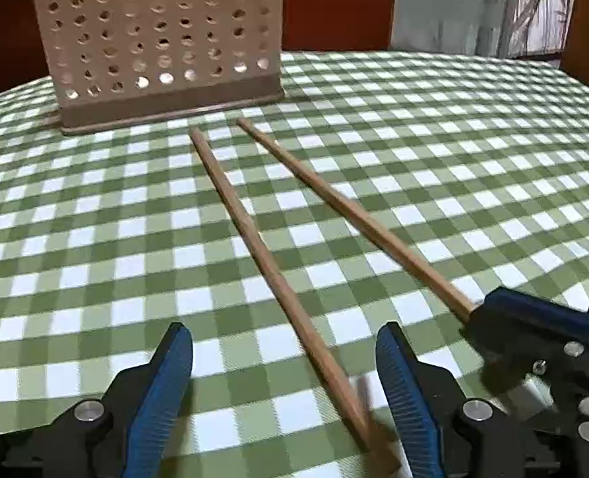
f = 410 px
Prompt: Relative to the camera, is point (x=330, y=234) nearer than point (x=456, y=405)? Reply YES or NO.
Response: NO

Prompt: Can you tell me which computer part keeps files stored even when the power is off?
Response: The storage drive, such as an SSD.

Prompt: Which one is less deep in the scene, point (x=272, y=461) or point (x=88, y=308)?
Response: point (x=272, y=461)

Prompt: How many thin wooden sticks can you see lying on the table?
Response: I can see two thin wooden sticks.

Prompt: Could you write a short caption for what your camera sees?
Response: Two wooden sticks lie on a green and white checked tablecloth, with a brown perforated container behind them and black gripper parts in front.

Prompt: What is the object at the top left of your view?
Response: It's a brown container with rows of round holes in its side.

Prompt: Find the distance between the holder at (x=161, y=30) and the camera.
Response: 24.6 cm

